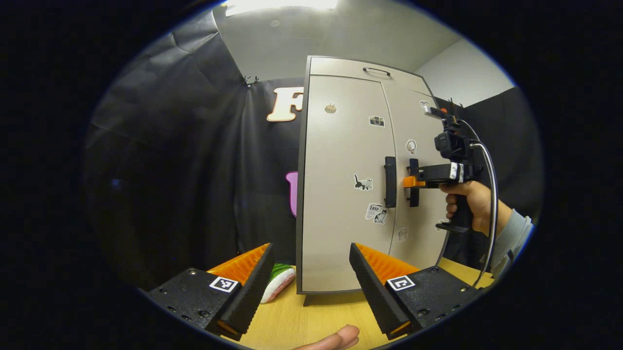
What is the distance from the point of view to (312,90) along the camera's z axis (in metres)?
0.390

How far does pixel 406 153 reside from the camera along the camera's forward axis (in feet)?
1.221

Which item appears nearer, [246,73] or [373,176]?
[373,176]

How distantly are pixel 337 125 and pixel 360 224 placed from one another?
292mm

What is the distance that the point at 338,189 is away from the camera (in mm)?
364

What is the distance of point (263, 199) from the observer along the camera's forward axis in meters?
0.756

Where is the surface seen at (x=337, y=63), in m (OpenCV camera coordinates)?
(0.094, -0.461, 0.409)

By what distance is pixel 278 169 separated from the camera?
2.521ft

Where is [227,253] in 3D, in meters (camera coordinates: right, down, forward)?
(-0.408, 0.423, 0.602)

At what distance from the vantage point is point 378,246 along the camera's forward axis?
0.353 meters

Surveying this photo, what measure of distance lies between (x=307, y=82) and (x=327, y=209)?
42.0cm

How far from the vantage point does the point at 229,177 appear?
70.2 centimetres

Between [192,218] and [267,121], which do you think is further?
[267,121]

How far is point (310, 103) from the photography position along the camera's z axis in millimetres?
383

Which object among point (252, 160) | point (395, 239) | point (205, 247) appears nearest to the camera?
point (395, 239)

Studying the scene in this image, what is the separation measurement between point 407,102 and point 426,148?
0.610 feet

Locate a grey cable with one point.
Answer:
[493, 195]

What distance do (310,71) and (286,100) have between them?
1.366 ft

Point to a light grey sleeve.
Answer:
(511,238)
